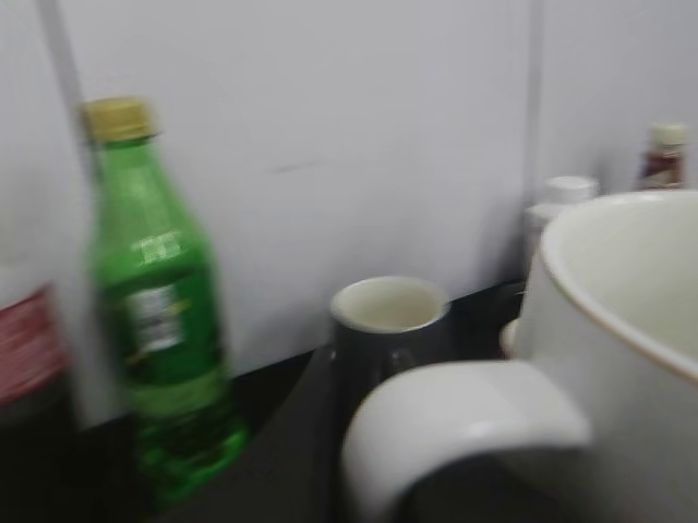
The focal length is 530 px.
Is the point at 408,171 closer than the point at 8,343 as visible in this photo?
No

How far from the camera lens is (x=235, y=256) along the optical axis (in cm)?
41.2

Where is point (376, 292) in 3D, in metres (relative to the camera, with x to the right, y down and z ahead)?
(0.021, 0.037, 0.410)

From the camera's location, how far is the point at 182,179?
373 millimetres

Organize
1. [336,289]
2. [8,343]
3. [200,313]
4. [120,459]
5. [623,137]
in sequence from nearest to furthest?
1. [8,343]
2. [200,313]
3. [120,459]
4. [336,289]
5. [623,137]

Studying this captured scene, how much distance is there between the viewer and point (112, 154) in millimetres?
253

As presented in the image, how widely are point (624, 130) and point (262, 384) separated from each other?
19.26 inches

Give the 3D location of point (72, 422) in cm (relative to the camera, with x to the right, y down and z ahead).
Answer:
(-14.5, 9.4, 28.4)

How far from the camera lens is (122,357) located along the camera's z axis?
0.934ft

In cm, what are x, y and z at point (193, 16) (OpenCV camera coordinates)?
(-9.9, -14.5, 34.5)

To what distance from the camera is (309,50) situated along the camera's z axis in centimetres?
39.4

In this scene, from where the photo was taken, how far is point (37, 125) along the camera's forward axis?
0.318m

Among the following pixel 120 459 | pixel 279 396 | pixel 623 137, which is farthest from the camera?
pixel 623 137

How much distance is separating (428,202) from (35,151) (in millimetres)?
314

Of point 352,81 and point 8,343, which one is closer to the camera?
point 8,343

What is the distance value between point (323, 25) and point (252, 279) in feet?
0.654

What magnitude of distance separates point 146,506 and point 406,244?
0.291 m

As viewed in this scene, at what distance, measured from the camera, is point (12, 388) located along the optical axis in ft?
0.827

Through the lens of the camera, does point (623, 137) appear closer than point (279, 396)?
No

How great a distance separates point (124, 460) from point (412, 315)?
22.0 cm

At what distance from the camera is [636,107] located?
615 millimetres

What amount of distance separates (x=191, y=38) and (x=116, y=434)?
0.278 metres

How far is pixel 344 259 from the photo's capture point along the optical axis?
0.466 metres
